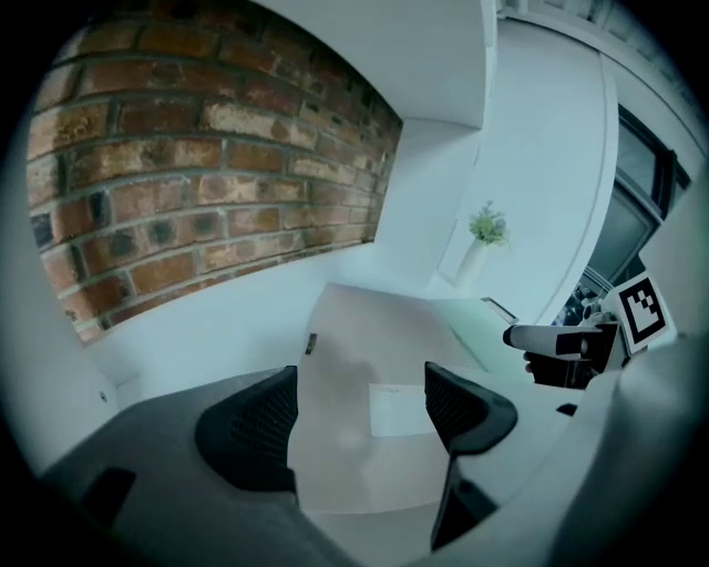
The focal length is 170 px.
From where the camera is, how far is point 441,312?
35.7cm

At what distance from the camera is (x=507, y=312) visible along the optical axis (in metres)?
0.505

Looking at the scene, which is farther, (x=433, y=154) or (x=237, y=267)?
(x=433, y=154)

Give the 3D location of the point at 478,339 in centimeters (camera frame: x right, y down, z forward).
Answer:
(24.4, 11.5, 29.8)

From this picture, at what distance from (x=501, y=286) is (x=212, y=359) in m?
0.916

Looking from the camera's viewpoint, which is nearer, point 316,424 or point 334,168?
point 316,424

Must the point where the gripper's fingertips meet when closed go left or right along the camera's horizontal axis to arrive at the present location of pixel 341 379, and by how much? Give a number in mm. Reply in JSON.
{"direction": "left", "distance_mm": 28}

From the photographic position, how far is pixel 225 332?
0.202 metres

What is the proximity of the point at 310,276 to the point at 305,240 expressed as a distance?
113mm

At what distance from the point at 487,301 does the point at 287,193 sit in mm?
732

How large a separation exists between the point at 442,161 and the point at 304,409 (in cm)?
58.5

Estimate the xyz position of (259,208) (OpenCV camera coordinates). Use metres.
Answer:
(-0.191, -0.144, 0.275)

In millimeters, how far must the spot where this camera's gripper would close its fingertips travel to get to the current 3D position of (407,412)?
92

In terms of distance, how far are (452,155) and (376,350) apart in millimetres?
512

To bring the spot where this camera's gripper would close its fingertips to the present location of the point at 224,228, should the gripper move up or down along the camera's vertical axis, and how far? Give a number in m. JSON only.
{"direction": "up", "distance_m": 0.150}

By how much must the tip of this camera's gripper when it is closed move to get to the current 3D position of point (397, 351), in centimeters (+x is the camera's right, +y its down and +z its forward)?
(2.8, 1.3, 4.8)

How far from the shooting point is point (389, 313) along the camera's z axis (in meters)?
0.206

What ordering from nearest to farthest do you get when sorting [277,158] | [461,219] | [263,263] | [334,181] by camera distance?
[277,158]
[263,263]
[334,181]
[461,219]

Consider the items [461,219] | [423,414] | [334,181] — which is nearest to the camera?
[423,414]

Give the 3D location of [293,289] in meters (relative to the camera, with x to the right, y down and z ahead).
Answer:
(-0.135, 0.010, 0.323)

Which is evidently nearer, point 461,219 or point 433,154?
point 433,154

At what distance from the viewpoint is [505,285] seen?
0.589 meters

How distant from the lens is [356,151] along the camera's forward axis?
1.312ft

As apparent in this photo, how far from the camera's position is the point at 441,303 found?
1.308 feet

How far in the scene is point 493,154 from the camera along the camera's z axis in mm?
466

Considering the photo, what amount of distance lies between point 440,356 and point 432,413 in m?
0.102

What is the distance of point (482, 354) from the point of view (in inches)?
10.23
